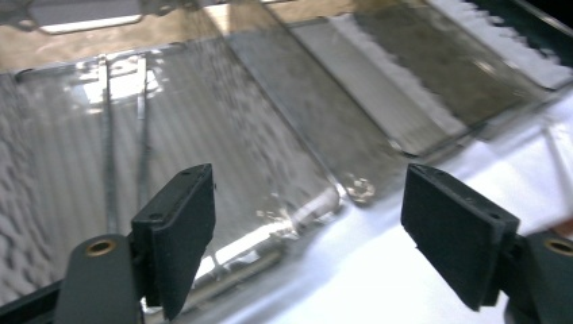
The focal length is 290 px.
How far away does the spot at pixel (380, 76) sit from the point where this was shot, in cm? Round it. Approx. 35 cm.
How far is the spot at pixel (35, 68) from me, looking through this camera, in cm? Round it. Approx. 26 cm.
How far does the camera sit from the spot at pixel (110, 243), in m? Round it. Approx. 0.06 m.
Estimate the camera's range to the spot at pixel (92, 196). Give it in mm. Approx. 205 mm.
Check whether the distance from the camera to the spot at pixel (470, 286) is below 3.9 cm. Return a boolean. False
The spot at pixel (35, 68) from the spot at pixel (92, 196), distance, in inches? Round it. Approx. 6 in.
